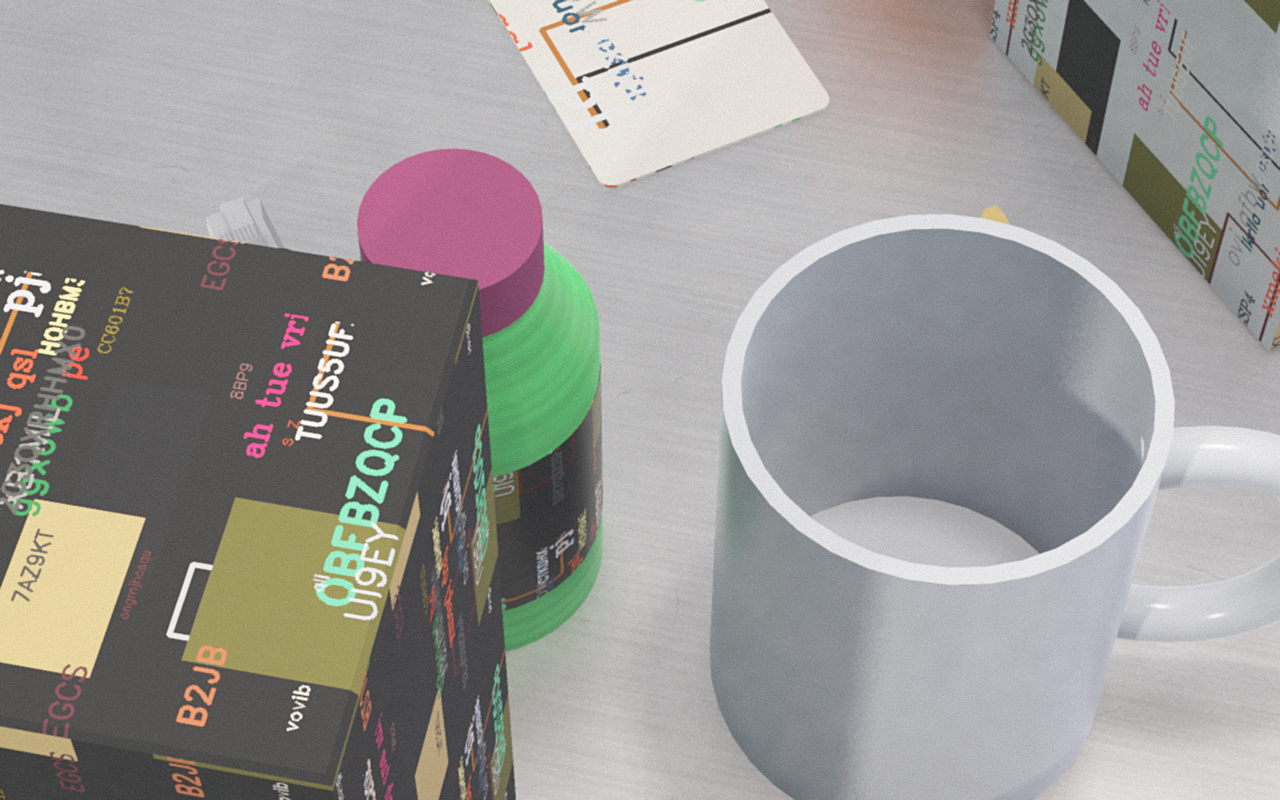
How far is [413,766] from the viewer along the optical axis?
32.5 cm

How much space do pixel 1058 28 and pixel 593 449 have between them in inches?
6.06

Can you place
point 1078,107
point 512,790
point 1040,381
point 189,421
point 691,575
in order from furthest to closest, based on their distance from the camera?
1. point 1078,107
2. point 691,575
3. point 1040,381
4. point 512,790
5. point 189,421

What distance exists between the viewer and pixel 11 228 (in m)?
0.32

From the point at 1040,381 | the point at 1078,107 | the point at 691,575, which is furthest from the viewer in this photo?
the point at 1078,107

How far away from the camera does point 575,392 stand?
474 mm

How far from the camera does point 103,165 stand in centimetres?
59.1

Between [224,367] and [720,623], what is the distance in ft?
0.67

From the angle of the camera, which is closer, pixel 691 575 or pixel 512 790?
pixel 512 790

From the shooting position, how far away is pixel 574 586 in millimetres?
522

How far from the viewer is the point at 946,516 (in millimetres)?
537

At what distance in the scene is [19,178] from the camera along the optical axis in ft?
1.93

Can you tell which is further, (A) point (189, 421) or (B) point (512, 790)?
(B) point (512, 790)

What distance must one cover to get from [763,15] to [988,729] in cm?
20.0

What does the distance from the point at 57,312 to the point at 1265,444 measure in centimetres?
22.4

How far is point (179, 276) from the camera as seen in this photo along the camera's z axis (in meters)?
0.31

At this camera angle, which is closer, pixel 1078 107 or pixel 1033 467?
pixel 1033 467

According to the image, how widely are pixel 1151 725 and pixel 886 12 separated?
0.590ft

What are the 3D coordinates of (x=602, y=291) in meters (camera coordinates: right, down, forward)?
(-0.008, -0.022, 0.573)

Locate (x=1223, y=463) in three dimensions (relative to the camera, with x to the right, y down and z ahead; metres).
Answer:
(0.095, 0.010, 0.459)

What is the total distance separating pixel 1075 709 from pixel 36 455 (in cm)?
23.9

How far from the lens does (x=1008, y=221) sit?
583 mm

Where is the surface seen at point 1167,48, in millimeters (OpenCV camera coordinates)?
(102, -68, 548)
